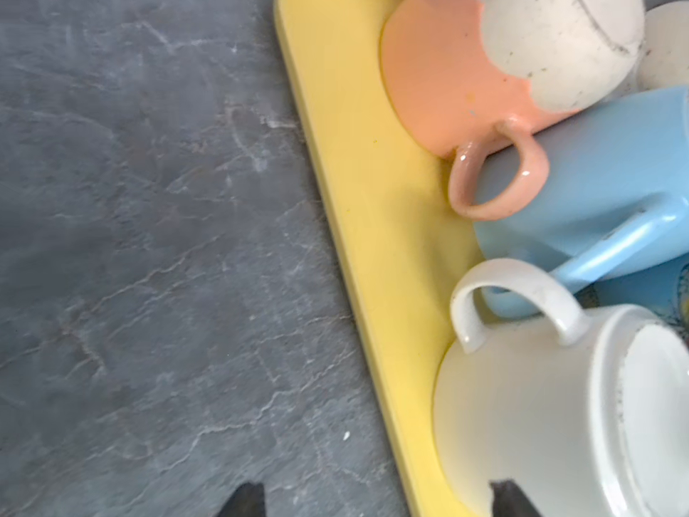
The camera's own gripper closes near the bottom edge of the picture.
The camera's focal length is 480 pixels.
The TCP reaches the blue mug seen at (648, 184) after a tool-frame translation of 10.9 centimeters to the right, 1.7 centimeters up and 11.6 centimeters forward.
From the end effector fingertips to the yellow tray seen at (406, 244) it is 13.9 centimeters.
